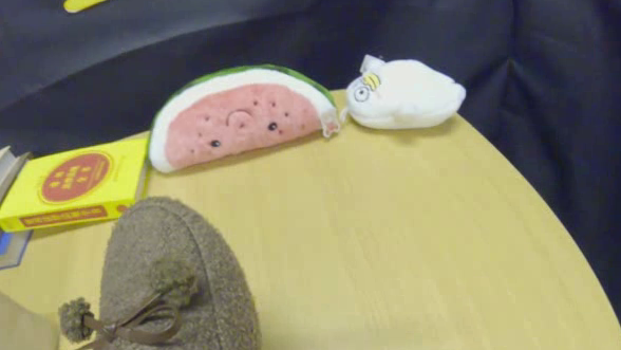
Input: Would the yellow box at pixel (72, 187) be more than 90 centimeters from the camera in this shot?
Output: no
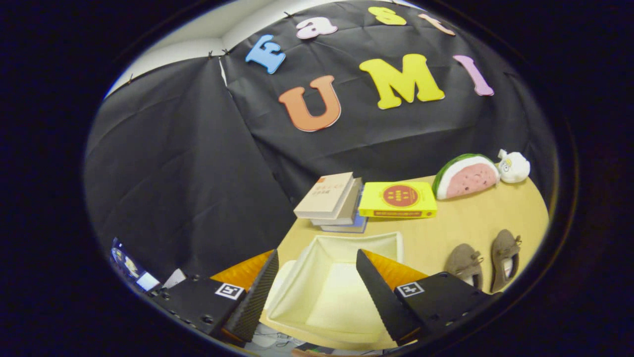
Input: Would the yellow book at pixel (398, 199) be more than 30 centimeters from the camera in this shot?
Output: yes
